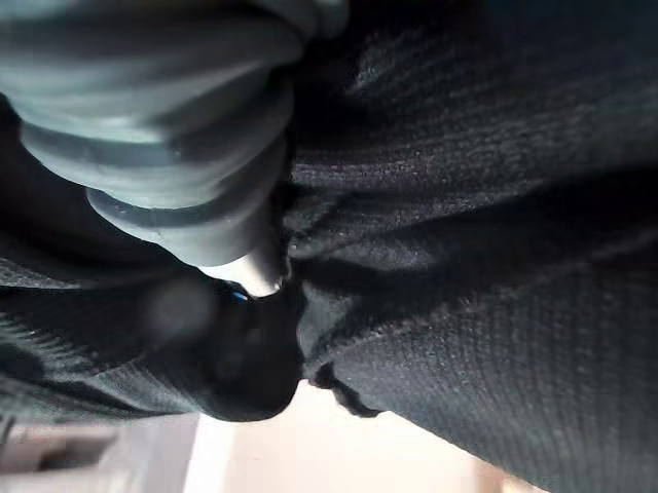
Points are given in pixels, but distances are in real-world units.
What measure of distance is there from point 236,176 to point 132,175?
0.019 meters

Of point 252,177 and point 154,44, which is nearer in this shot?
point 154,44

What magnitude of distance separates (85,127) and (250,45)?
0.110 feet

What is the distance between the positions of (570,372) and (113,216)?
97 millimetres

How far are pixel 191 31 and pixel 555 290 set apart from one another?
0.067m

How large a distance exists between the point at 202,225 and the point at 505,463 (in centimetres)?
9.5

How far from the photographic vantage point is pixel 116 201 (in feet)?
0.234

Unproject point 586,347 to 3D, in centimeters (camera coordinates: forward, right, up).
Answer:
(5.6, 4.7, -1.5)

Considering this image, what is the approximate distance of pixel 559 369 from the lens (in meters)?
0.061

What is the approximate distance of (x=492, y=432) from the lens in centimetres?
8.1

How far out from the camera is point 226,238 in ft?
0.225

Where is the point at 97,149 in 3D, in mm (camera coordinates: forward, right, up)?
(63, -42, 22)

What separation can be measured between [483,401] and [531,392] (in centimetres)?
1.1

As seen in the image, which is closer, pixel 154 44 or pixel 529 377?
pixel 154 44

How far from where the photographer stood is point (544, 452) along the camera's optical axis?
0.246 feet

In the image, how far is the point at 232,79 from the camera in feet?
0.172

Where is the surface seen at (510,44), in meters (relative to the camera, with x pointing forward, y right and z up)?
(0.047, 0.028, 0.031)

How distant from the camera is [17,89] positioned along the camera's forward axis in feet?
0.157

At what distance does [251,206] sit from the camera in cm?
6.7

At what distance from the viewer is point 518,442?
0.079m

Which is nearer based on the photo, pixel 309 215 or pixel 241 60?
pixel 241 60
